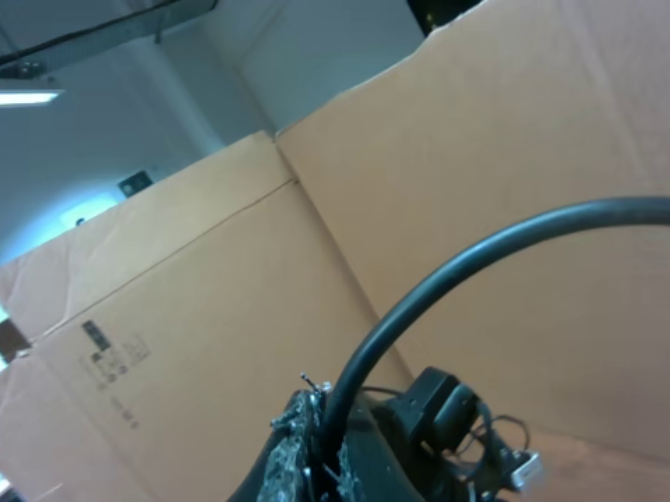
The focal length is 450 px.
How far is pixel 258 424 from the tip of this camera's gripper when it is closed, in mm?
1005

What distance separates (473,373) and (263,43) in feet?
12.466

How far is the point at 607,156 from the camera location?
538mm

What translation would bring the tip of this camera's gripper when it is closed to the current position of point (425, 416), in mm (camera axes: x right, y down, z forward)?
(86, 123, 336)

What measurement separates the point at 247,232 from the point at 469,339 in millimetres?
543

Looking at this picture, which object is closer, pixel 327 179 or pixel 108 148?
pixel 327 179

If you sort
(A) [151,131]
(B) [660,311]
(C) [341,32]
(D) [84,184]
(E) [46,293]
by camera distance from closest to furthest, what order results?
(B) [660,311] < (E) [46,293] < (C) [341,32] < (D) [84,184] < (A) [151,131]

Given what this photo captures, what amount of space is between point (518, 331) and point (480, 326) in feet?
0.263

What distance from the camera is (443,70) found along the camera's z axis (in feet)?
2.088

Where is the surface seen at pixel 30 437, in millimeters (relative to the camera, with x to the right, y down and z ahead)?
(-541, 331, 801)

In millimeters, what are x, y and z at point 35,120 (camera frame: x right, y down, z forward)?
(-2372, -1036, 3571)

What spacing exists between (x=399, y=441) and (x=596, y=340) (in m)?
0.437

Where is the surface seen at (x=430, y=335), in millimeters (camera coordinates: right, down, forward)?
(212, 186, 1000)

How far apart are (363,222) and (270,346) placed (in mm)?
365

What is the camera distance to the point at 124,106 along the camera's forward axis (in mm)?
3908

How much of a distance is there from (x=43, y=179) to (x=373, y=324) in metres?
3.461

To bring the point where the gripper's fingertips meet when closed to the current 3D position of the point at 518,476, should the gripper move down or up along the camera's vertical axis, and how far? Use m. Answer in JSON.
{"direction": "down", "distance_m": 0.194}

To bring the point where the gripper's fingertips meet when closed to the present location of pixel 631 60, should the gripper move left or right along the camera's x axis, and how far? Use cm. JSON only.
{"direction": "right", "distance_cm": 31.4}

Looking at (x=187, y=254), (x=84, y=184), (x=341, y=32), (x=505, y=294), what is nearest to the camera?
(x=505, y=294)

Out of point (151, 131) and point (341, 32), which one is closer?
point (341, 32)

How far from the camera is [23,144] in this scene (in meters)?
3.517

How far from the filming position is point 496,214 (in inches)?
27.56

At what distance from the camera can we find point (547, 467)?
2.703ft

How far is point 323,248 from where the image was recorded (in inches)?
45.36

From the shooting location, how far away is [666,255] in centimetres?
54.1

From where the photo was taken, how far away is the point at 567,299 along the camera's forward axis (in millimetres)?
680

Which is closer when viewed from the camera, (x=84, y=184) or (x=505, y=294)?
(x=505, y=294)
